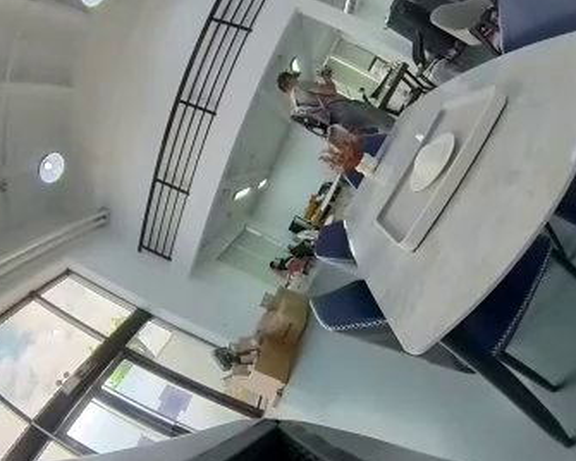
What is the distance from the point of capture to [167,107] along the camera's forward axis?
438.3 centimetres

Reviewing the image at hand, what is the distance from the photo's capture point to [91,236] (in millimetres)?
4774

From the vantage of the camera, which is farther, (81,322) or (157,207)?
(157,207)

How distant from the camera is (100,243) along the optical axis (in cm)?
476.2

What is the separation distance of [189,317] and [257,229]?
155.28 inches

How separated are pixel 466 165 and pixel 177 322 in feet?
16.05

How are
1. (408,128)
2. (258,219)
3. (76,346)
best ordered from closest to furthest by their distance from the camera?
(408,128) → (76,346) → (258,219)

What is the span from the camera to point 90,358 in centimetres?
290.5

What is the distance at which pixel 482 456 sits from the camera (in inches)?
24.43

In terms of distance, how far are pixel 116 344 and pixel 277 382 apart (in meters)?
2.63

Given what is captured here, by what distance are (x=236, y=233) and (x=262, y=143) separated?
2329 mm

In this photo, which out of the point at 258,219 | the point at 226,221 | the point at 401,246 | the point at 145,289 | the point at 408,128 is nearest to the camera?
the point at 401,246

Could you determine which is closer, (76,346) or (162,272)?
(76,346)

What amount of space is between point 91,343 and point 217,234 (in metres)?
3.65

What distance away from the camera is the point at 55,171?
3.72m

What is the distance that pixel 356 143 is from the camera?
3.807 feet

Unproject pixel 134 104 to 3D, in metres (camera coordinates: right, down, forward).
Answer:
(-2.732, -2.443, 4.355)

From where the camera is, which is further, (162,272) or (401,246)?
(162,272)

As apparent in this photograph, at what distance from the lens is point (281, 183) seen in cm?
743.0

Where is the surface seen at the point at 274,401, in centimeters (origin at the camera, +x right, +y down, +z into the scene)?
(-19.7, 252.9, 330.9)

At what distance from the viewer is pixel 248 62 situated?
4.10m

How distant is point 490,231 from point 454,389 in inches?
44.97

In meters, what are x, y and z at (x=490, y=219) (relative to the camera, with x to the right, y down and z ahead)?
(0.300, -0.030, 0.341)
